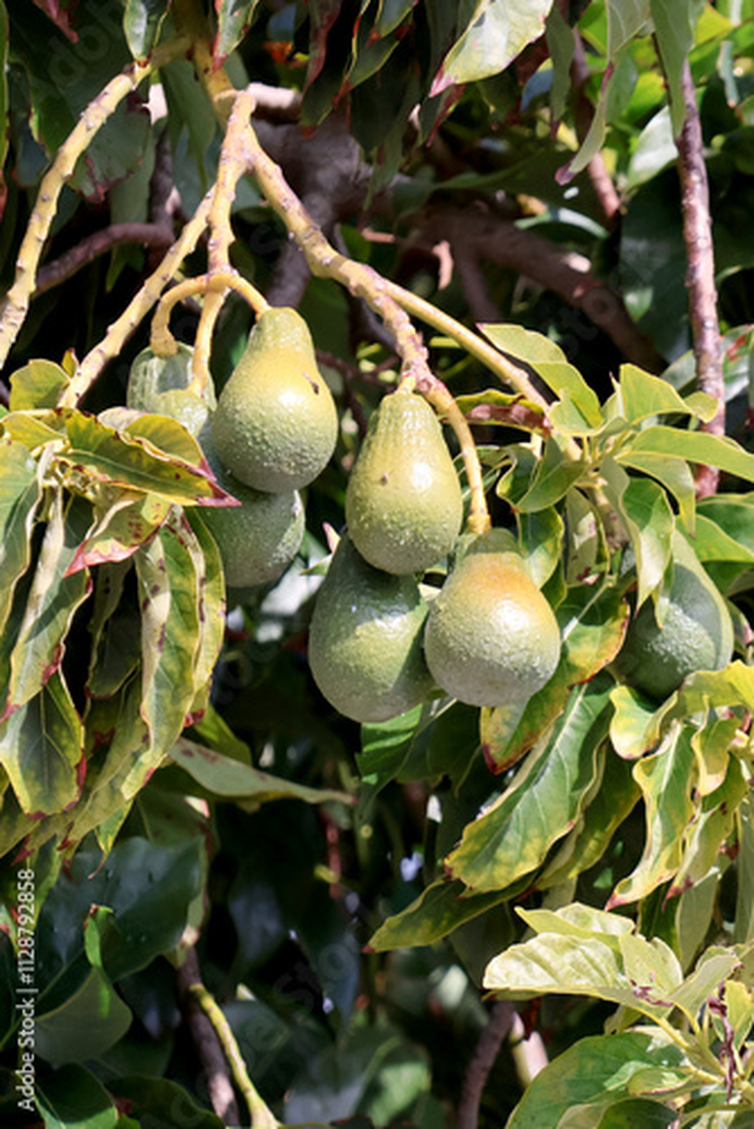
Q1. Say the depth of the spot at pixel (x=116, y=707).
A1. ~1105 millimetres

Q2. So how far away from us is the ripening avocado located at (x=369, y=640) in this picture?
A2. ~1096 millimetres

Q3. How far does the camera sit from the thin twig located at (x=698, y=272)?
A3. ~1456 millimetres

